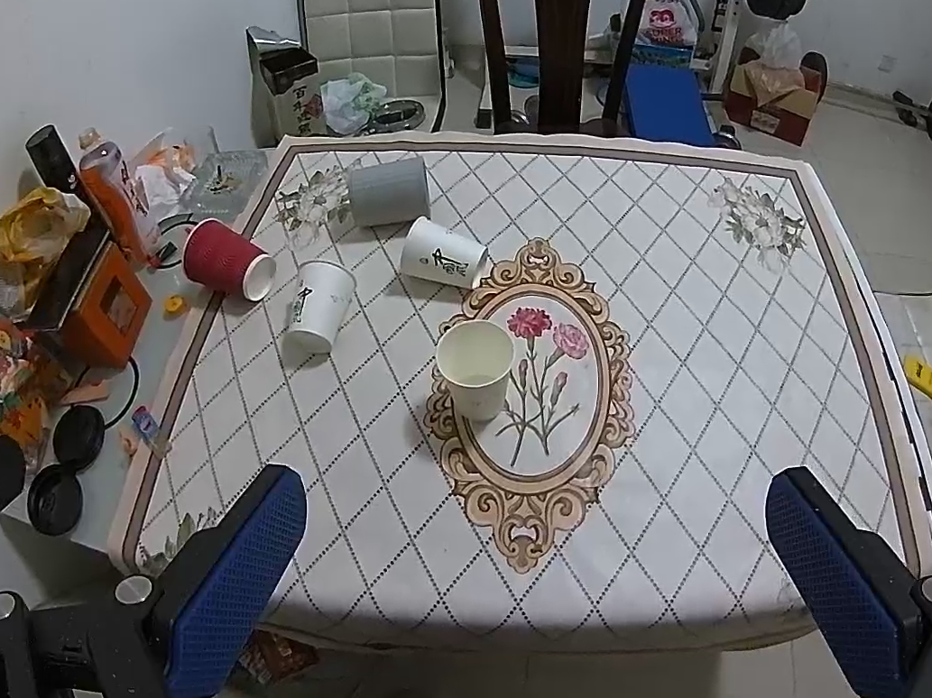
i wonder if the white printed cup near column 442, row 254 is wider than 5in
[A] No
[B] Yes
Answer:
[A]
distance camera the red ribbed cup near column 228, row 259
[A] 47.3in
[B] 23.5in
Answer:
[B]
Find the depth of the table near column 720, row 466.
[A] 4.6in
[B] 20.7in
[C] 9.7in
Answer:
[B]
Check which of the plain paper cup near column 476, row 369 and the white printed cup near column 442, row 254 is farther from the camera.
[A] the white printed cup
[B] the plain paper cup
Answer:
[A]
Which sits closer to the camera, the dark wooden chair or the grey cup near column 388, row 191, in this frame?
[A] the dark wooden chair
[B] the grey cup
Answer:
[B]
